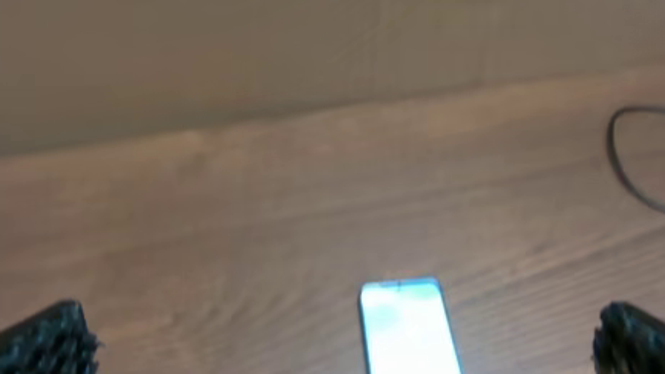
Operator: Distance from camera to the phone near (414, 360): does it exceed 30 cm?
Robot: yes
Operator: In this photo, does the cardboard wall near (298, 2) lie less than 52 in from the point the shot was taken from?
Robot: yes
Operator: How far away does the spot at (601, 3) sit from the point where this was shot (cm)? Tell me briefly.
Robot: The distance from the camera to the spot at (601, 3) is 61.1 cm.
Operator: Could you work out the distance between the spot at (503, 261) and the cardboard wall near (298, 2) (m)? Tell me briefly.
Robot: The distance of the spot at (503, 261) from the cardboard wall near (298, 2) is about 0.350 m.
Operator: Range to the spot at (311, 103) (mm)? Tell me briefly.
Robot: Seen from the camera, the spot at (311, 103) lies at a depth of 654 mm.
